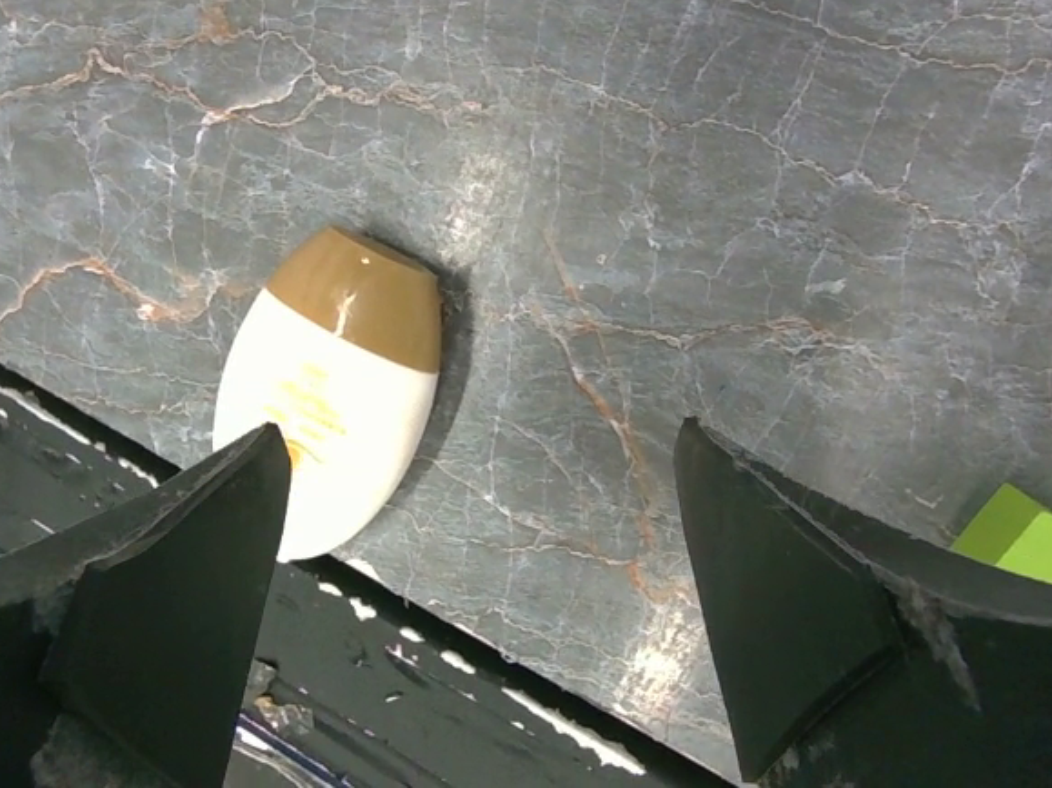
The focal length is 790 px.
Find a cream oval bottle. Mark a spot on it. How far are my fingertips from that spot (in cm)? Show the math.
Where the fingertips would meet: at (480, 443), depth ≈ 15.0 cm
Cream oval bottle: at (335, 351), depth ≈ 21.0 cm
Ahead = object depth − fingertip depth = 21.0 − 15.0 = 6.0 cm
Right of the fingertips ≈ -3.9 cm
Down from the fingertips ≈ -1.8 cm
Distance = √(ahead² + right² + down²) = √(6.0² + (-3.9)² + (-1.8)²) = 7.4 cm
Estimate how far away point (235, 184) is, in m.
0.242
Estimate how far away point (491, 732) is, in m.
0.237
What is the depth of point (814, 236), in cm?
19.8
